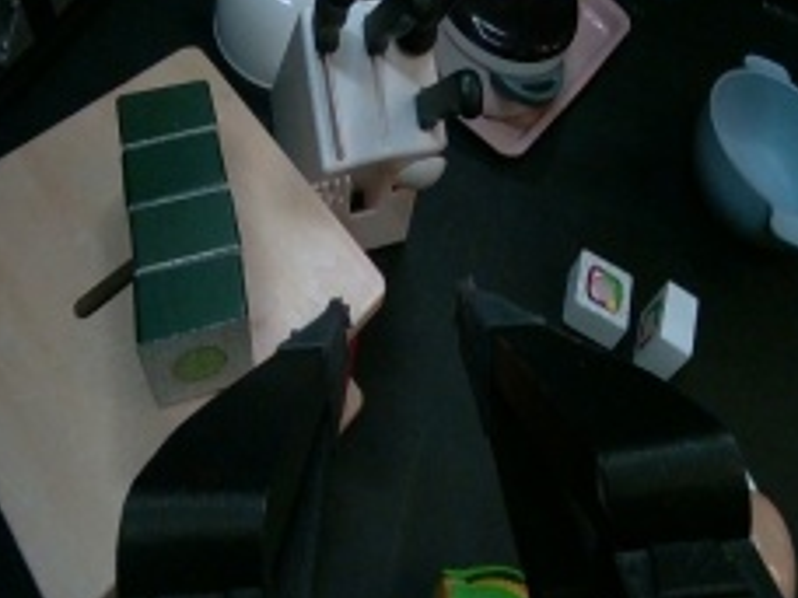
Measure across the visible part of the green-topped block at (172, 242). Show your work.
Actual span ≈ 4.5 cm
Opposite edges: (131, 246), (240, 238)
Span in pixels = √((240 - 131)² + (246 - 238)²) = 109 px
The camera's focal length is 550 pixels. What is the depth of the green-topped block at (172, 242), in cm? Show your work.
Depth = focal length · actual span / span in pixels = 550 · 4.5 / 109 = 22.7 cm
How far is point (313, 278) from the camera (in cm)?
27.9
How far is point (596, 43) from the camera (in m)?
0.549
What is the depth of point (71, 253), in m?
0.267
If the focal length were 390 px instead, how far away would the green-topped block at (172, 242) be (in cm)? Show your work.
Depth = focal length · actual span / span in pixels = 390 · 4.5 / 109 = 16.1 cm
